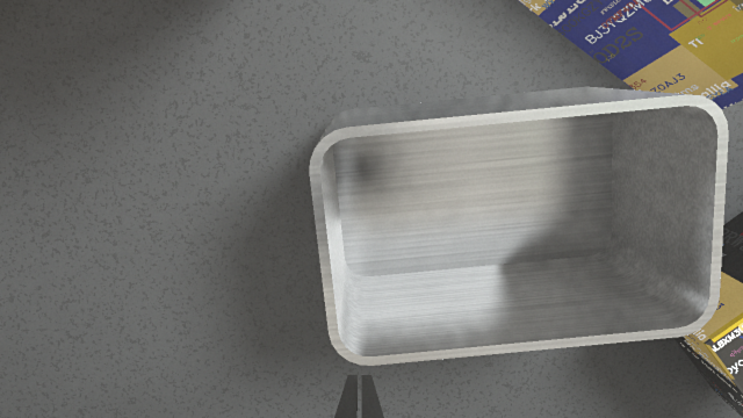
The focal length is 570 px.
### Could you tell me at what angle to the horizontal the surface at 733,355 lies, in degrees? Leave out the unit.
0

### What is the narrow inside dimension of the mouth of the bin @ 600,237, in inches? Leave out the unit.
2.7

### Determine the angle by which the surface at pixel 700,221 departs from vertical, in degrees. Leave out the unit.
0

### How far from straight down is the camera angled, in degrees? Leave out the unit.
14

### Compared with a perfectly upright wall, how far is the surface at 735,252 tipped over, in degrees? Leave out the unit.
0

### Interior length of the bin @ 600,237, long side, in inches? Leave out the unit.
4.5

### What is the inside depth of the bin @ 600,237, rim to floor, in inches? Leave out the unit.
2.8

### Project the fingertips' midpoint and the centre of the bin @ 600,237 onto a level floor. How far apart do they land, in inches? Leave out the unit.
2.2

